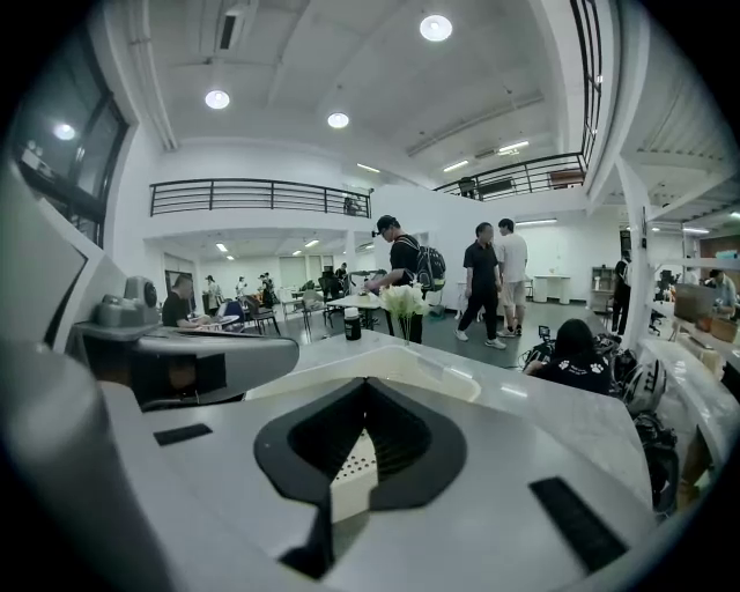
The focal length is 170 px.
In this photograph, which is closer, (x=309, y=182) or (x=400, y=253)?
(x=400, y=253)

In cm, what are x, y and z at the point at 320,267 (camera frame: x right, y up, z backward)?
(-194.5, 102.7, -668.8)

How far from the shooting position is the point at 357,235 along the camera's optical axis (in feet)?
17.762

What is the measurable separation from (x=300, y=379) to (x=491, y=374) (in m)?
0.560

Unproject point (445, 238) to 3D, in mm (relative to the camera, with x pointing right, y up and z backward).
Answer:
(1601, 1169, -3453)

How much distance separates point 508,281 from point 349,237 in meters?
4.153

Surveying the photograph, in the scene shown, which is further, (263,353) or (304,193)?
(304,193)

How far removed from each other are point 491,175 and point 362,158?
13.554 feet

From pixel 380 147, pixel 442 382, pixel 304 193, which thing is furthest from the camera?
pixel 380 147

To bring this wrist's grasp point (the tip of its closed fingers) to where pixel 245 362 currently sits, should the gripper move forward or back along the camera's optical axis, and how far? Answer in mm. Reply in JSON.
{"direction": "back", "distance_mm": 24}

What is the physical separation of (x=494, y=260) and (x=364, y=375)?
7.775 feet

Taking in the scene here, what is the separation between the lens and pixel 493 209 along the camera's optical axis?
2732 mm

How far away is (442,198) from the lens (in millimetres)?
3411

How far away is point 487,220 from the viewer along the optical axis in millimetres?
2822

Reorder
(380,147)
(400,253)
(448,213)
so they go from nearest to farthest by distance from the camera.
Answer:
(400,253) < (448,213) < (380,147)

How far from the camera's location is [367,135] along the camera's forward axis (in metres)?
4.682

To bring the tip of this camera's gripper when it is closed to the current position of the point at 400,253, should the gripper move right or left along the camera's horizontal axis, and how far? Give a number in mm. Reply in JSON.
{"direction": "right", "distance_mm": 289}

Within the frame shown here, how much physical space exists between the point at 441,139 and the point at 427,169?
197.3 cm

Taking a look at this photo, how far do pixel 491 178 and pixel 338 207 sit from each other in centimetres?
451.4

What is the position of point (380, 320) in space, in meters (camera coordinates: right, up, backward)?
(0.219, -0.559, -3.562)

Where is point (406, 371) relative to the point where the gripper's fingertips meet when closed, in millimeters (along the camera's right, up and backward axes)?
(97, -141, -303)

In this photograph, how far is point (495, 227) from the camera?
2.735m

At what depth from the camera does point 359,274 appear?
14.275ft

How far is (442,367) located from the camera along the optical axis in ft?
1.043

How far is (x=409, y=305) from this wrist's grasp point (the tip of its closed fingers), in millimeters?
408

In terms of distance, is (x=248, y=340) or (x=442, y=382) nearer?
(x=248, y=340)

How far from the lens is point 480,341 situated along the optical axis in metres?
2.199
